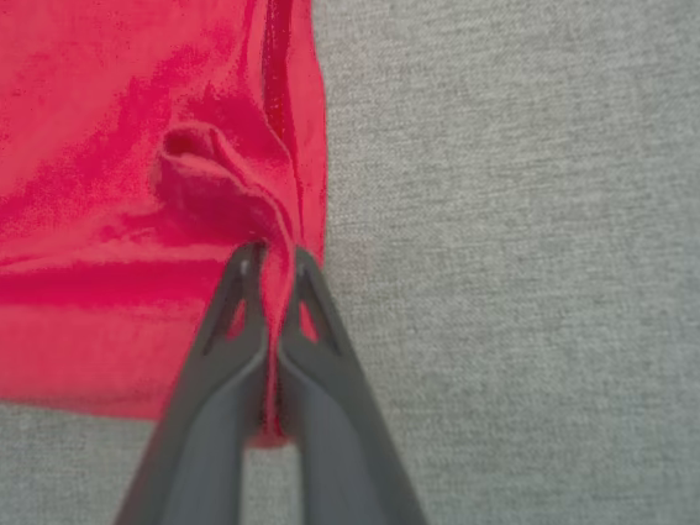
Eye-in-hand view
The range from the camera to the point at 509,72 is fifteen centimetres.
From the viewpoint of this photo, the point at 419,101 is sixteen centimetres away.
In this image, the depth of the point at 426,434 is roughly fourteen centimetres.
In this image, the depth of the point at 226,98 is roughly fifteen centimetres.
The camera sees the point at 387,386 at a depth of fifteen centimetres.
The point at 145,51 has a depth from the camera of sixteen centimetres.
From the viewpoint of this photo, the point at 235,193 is fourteen centimetres away.
